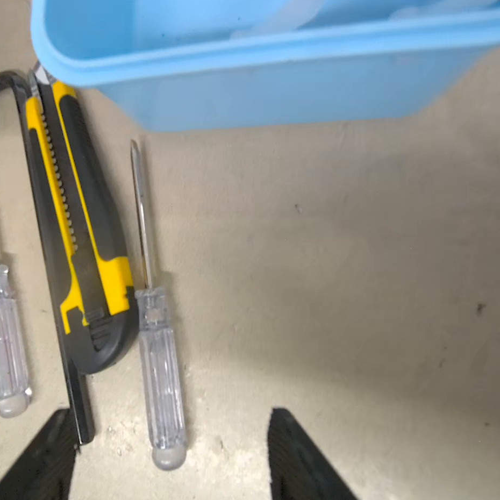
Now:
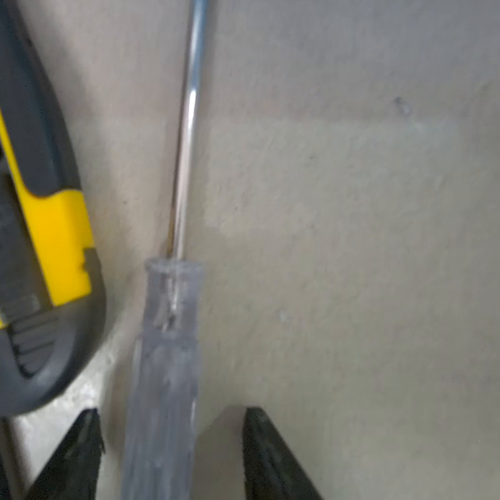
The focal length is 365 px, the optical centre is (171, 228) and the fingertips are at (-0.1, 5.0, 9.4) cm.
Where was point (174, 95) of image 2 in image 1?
[176, 205]
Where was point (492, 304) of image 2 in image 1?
[358, 322]
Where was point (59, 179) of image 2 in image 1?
[115, 251]
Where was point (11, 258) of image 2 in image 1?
[92, 290]
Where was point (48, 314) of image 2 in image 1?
[107, 318]
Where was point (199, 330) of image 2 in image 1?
[188, 334]
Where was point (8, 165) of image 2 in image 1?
[92, 244]
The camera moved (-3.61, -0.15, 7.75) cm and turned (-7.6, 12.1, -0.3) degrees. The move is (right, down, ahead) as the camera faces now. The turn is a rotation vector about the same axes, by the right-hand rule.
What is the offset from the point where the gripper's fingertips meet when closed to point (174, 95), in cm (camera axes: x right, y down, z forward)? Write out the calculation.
Same point in image 1: (176, 205)
Lens distortion: small
Without the rotation = (176, 205) rotated by (7.6, -12.1, 0.3) degrees = (98, 154)
Disparity in x = 98 - 174 = -76 px
Pixels from centre = 98 - 171 = -73 px
Depth = (focal length · move right - pixels from centre · move ahead) / disparity = (365 · (-3.61) - (-73) · 7.75) / (-76) = (-1317.65 - (-565.75)) / (-76) = -751.9 / (-76) = 9.9 cm
Right of the camera ≈ 0.1 cm
Down from the camera ≈ -3.4 cm
From the fingertips = (right, down, depth) - fingertips = (0.1, -3.4, 9.9) - (-0.1, 5.0, 9.4) = (0.2, -8.4, 0.5) cm
Between the fingers? no
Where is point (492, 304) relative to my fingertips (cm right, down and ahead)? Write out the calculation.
Same point in image 1: (358, 322)
Lens distortion: small
Without the rotation = (358, 322) rotated by (7.6, -12.1, 0.3) degrees = (265, 267)
Disparity in x = 265 - 492 = -227 px
Pixels from centre = 265 - 171 = 94 px
Depth = (focal length · move right - pixels from centre · move ahead) / disparity = (365 · (-3.61) - 94 · 7.75) / (-227) = (-1317.65 - 728.5) / (-227) = -2046.15 / (-227) = 9.0 cm
Right of the camera = (x - centre x) · depth / focal length = (492 - 171) · 9.0 / 365 = 7.9 cm
Down from the camera = (y - centre y) · depth / focal length = (304 - 228) · 9.0 / 365 = 1.9 cm
From the fingertips = (right, down, depth) - fingertips = (7.9, 1.9, 9.0) - (-0.1, 5.0, 9.4) = (8.0, -3.1, -0.4) cm
Between the fingers? no
